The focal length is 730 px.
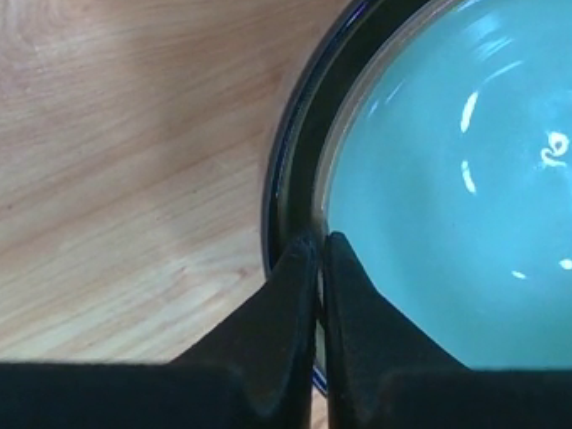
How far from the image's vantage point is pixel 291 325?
0.315 feet

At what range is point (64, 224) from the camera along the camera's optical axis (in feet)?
0.66

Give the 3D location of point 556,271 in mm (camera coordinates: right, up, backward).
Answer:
(65, -14, -173)

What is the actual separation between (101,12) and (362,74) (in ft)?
0.29

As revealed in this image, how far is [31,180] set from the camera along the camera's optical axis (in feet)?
0.64

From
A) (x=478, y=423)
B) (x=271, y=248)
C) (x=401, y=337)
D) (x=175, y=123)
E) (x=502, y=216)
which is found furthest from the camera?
(x=175, y=123)

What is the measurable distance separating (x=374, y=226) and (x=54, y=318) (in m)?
0.10

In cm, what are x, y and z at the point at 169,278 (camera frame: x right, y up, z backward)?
(-3.3, -1.8, -21.5)

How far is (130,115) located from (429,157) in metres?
0.08

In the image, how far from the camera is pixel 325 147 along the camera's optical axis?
126mm

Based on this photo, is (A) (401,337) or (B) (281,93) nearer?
(A) (401,337)

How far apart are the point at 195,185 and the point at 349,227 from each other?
68 millimetres

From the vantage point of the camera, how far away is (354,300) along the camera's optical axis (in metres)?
0.10

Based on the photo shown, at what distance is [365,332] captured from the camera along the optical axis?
0.09 meters

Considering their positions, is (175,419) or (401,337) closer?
(175,419)

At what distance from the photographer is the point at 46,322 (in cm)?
21.3

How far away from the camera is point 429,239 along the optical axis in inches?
6.57

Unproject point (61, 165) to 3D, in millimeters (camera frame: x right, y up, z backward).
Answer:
(-60, 13, -196)

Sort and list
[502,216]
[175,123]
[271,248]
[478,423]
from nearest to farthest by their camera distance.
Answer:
[478,423]
[271,248]
[502,216]
[175,123]

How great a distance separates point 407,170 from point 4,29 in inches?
4.15

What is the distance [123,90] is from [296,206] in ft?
0.26

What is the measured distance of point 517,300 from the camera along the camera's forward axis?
17.3 centimetres

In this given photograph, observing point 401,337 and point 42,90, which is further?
point 42,90
